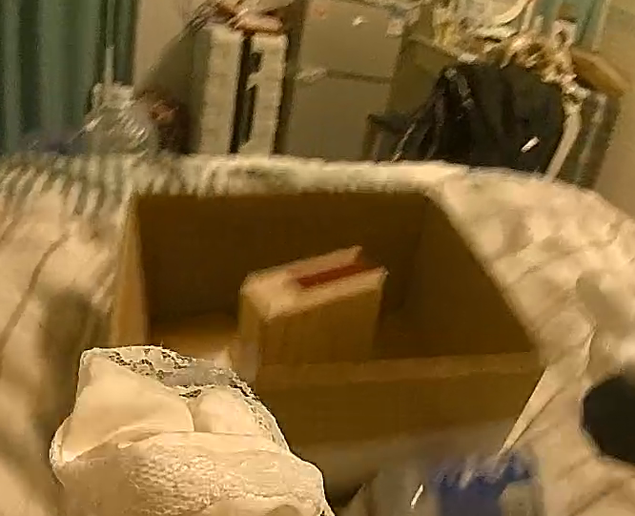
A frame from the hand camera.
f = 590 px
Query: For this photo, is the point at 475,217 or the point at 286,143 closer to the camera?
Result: Pretty sure it's the point at 475,217.
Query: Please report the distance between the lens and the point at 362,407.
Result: Close to 0.266 meters.
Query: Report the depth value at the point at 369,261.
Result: 0.450 meters, roughly.
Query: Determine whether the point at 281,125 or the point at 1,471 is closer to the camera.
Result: The point at 1,471 is nearer the lens.
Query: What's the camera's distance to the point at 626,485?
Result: Depth: 0.271 meters.
